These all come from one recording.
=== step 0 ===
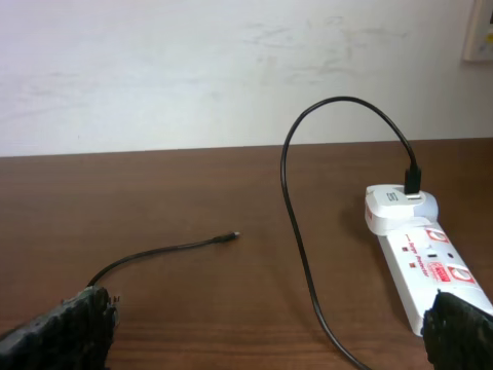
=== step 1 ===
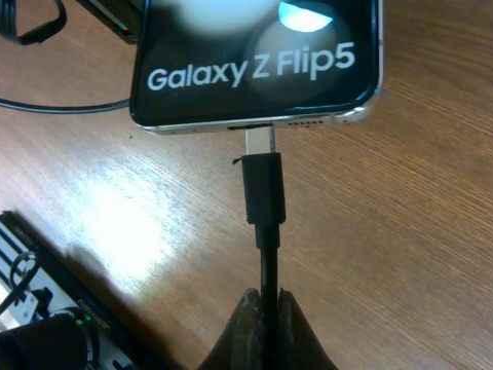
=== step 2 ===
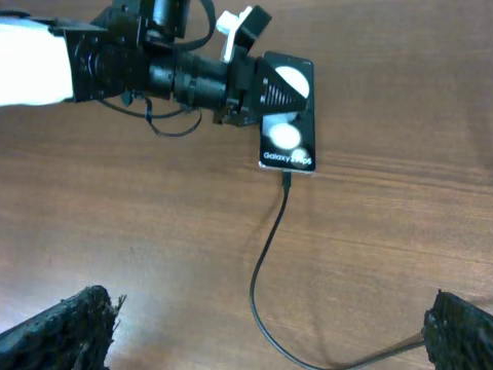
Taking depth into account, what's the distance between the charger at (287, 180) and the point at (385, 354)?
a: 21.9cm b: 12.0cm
a

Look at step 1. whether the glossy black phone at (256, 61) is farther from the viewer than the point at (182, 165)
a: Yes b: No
b

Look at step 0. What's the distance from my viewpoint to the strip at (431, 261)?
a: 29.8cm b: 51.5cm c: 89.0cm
a

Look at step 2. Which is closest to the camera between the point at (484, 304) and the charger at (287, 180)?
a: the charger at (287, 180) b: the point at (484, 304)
b

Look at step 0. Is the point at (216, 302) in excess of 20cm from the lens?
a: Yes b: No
a

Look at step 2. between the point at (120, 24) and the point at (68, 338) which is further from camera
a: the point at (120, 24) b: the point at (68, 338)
a

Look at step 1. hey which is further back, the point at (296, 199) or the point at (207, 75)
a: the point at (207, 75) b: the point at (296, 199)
b

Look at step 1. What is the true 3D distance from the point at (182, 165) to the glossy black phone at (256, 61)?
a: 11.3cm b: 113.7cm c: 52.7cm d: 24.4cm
d

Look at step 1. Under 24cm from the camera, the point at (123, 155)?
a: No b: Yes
a

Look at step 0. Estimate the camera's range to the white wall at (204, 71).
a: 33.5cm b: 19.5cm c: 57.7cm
c

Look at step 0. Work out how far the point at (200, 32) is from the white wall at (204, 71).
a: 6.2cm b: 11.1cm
a

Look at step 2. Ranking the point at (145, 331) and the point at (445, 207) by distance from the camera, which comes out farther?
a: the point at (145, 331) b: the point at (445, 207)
a

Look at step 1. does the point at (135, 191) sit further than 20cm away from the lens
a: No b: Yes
b

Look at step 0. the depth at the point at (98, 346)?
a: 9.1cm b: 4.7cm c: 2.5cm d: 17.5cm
a

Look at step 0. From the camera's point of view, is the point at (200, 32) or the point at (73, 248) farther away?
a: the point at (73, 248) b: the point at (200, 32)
b

